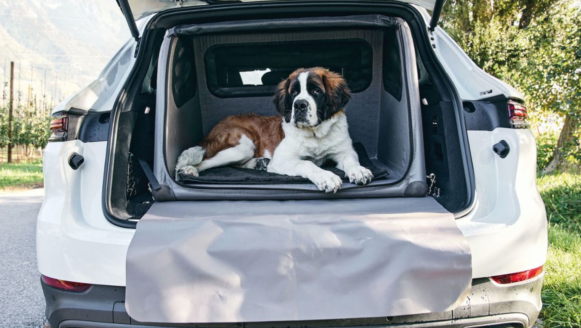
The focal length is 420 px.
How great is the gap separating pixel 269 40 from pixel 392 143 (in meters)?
1.48

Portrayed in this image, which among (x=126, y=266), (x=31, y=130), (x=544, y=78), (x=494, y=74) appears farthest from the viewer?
(x=31, y=130)

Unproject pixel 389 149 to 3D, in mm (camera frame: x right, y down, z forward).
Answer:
(736, -111, 3208)

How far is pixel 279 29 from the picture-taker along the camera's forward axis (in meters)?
2.78

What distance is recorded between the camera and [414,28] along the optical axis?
9.18 ft

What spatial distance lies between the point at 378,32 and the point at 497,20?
405 inches

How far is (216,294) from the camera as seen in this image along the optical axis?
1635mm

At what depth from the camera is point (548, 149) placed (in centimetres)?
997

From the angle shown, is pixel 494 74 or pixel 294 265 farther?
pixel 494 74

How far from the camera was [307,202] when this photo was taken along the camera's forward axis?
213 cm

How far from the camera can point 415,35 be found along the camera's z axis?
2.80 m

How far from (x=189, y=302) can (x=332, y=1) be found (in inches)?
79.6

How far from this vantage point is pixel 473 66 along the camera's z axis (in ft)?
8.03

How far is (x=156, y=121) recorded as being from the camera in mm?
2377

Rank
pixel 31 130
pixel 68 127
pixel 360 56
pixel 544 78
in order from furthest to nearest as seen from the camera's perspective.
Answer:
1. pixel 31 130
2. pixel 544 78
3. pixel 360 56
4. pixel 68 127

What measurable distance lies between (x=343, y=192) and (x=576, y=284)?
240cm

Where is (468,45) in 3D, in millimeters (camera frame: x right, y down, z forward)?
(4722, -3151, 11557)

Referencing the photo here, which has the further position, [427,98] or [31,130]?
[31,130]

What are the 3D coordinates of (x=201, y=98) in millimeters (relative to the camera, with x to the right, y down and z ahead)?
(-871, -637, 4061)

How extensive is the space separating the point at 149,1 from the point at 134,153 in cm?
109

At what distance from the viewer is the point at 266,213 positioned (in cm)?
188

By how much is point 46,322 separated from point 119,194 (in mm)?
1695
